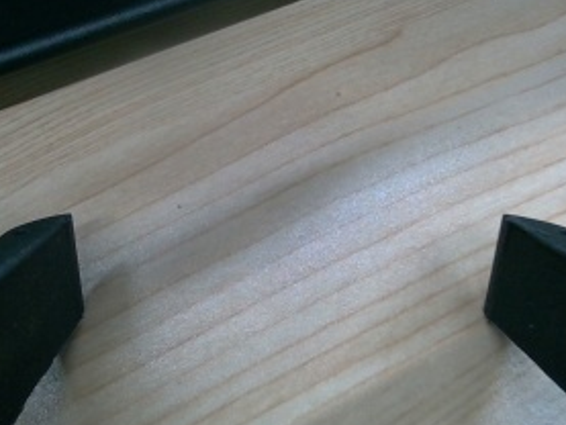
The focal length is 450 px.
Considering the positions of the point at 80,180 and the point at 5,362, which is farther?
the point at 80,180

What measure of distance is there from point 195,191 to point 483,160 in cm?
8.9

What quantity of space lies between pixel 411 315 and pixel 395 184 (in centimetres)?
3.9

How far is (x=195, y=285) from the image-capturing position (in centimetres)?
12.0

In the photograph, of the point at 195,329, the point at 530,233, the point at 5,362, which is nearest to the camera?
the point at 5,362

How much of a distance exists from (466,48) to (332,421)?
134 mm

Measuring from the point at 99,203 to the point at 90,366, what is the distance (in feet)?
0.15

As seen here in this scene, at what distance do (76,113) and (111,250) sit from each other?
0.05 m

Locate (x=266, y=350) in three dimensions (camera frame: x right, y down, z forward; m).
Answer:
(-0.005, 0.036, 0.116)

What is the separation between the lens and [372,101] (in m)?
0.15

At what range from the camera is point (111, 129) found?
0.14 meters

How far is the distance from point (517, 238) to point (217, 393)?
0.08 metres

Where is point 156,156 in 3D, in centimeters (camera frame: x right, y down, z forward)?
(-3.9, -1.7, 13.3)

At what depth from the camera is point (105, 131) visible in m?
0.13

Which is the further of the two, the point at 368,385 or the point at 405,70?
the point at 405,70

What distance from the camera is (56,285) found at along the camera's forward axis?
0.08m

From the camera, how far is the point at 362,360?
0.387ft

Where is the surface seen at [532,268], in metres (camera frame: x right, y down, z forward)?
(0.046, 0.010, 0.088)

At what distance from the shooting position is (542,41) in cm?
16.9

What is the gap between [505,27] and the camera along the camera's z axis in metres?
0.17

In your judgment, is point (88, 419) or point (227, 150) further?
point (227, 150)

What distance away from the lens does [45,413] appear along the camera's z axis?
4.07 inches

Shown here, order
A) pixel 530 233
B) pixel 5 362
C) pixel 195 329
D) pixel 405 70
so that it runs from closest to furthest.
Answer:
1. pixel 5 362
2. pixel 530 233
3. pixel 195 329
4. pixel 405 70
